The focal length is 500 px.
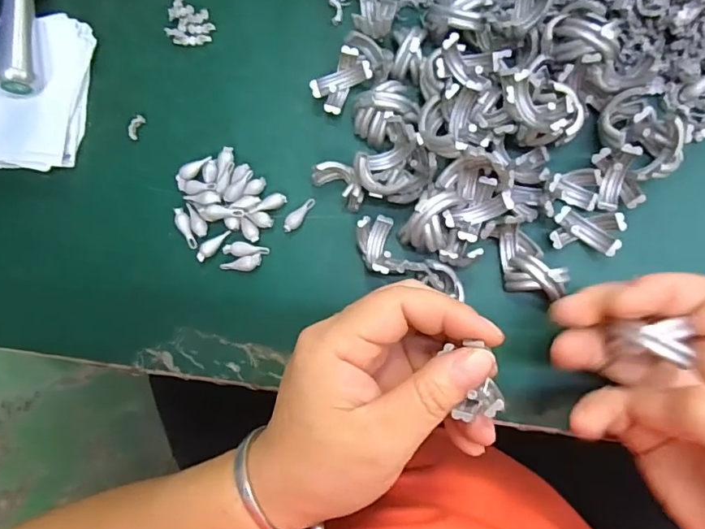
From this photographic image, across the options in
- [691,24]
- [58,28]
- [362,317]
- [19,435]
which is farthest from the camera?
[19,435]

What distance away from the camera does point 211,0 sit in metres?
0.27

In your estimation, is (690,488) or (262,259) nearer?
(690,488)

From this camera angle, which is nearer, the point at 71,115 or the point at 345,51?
the point at 345,51

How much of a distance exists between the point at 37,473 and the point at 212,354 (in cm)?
116.3

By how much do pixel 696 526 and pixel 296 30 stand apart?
294 mm

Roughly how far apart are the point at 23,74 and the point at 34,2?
0.04 metres

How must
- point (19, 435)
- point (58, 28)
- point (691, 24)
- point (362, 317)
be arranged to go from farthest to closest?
point (19, 435) > point (58, 28) > point (691, 24) > point (362, 317)

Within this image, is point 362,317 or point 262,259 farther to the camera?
point 262,259

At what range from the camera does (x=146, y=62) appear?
27.4 cm

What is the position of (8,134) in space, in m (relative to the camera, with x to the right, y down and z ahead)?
(-0.189, -0.071, 0.269)

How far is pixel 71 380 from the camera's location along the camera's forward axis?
1.06 m

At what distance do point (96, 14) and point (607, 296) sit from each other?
0.30m

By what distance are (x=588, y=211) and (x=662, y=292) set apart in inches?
2.54

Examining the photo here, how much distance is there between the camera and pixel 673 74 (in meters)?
0.24

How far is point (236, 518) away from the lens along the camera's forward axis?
0.21 metres

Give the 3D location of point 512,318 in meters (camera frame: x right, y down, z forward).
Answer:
(0.079, 0.027, 0.250)

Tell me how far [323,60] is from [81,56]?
13.3 centimetres

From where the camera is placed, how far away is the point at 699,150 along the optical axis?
0.24 metres

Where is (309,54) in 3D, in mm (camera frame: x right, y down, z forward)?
(-24, -115, 272)

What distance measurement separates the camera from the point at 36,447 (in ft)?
3.67

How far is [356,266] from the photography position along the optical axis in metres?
0.26

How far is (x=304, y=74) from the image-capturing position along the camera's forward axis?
0.27 m
